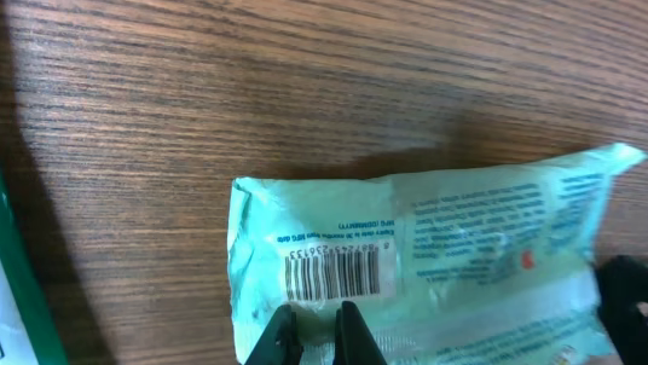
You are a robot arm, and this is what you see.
(1) For this image, determine the depth of pixel (585, 110). (Unit: centimetres)
Solution: Approximately 14.2 centimeters
(2) For this image, determine the depth of pixel (270, 143). (Unit: centimetres)
Solution: Approximately 10.4 centimeters
(3) For this image, determine the depth of pixel (492, 12). (Unit: centimetres)
Solution: Approximately 12.0 centimeters
